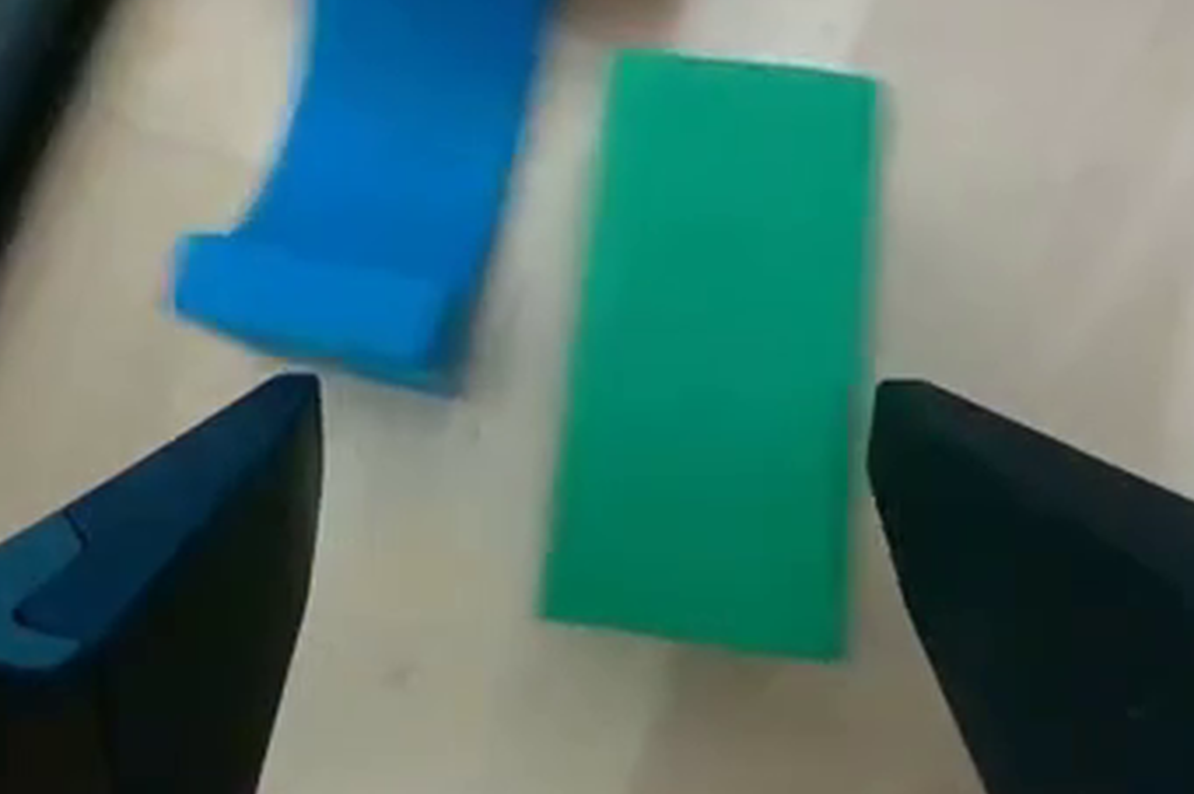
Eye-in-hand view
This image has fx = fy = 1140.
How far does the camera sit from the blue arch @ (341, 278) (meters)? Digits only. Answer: 0.112
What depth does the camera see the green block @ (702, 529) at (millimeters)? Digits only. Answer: 101
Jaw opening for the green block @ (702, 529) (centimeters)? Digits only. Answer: 2.6
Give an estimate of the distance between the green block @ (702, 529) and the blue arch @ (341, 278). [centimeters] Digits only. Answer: 4.1
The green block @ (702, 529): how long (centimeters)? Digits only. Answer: 5.4
